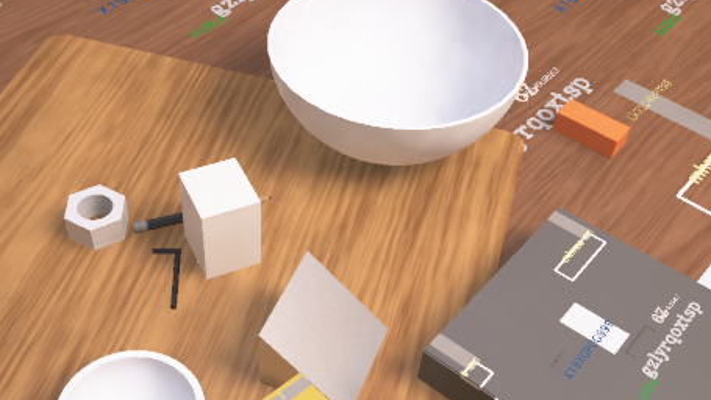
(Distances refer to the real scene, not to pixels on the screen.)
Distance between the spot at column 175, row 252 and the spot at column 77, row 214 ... 71 mm
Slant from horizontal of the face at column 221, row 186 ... 0 degrees
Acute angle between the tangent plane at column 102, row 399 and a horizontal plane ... 52 degrees
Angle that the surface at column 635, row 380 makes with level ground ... 0 degrees
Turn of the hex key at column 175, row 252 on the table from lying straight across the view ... 86 degrees
